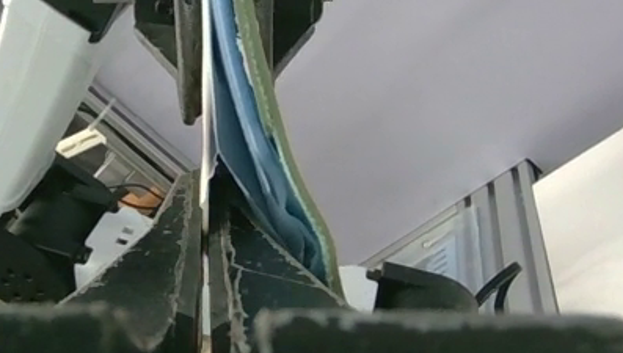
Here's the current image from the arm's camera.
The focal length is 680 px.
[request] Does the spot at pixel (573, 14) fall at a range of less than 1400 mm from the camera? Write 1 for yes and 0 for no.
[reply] 1
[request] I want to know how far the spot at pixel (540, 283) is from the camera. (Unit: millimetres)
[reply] around 591 mm
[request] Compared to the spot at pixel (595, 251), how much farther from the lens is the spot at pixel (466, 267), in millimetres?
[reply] around 112 mm
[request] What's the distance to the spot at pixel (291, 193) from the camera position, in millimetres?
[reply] around 105 mm
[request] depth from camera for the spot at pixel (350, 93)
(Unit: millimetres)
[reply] around 715 mm
